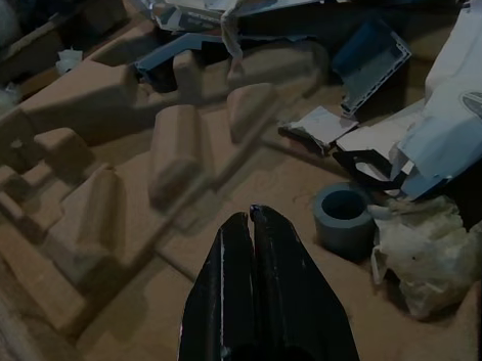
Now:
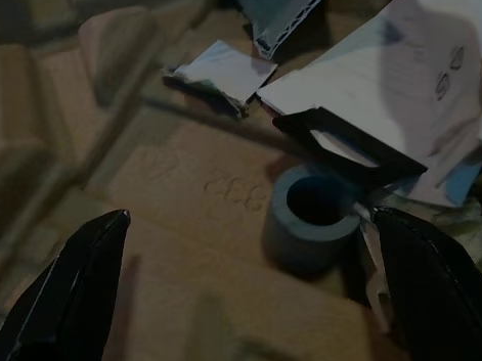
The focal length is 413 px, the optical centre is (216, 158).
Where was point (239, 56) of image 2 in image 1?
[333, 116]
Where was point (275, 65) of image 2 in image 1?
[356, 122]
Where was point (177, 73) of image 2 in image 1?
[286, 124]
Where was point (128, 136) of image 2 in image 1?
[249, 164]
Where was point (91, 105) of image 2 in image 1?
[228, 143]
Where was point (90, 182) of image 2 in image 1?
[221, 189]
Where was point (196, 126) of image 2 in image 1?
[295, 161]
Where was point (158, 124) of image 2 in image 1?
[269, 158]
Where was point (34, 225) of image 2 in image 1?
[185, 207]
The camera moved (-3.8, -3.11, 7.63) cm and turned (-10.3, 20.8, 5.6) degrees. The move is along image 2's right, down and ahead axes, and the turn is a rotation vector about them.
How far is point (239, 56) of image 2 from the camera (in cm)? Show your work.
Match in image 1: (333, 116)
Lens distortion: small
Without the rotation = (333, 116) rotated by (10.3, -20.8, -5.6) degrees = (173, 37)
Disparity in x = 173 - 239 = -66 px
Pixels from centre = 173 - 216 = -43 px
Depth = (focal length × move right - pixels from centre × move ahead) / disparity = (413 × (-3.8) - (-43) × 7.63) / (-66) = (-1569.4 - (-328.09)) / (-66) = -1241.31 / (-66) = 18.8 cm
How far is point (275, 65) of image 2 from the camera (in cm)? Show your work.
Match in image 1: (356, 122)
Lens distortion: small
Without the rotation = (356, 122) rotated by (10.3, -20.8, -5.6) degrees = (195, 42)
Disparity in x = 195 - 275 = -80 px
Pixels from centre = 195 - 216 = -21 px
Depth = (focal length × move right - pixels from centre × move ahead) / disparity = (413 × (-3.8) - (-21) × 7.63) / (-80) = (-1569.4 - (-160.23)) / (-80) = -1409.17 / (-80) = 17.6 cm
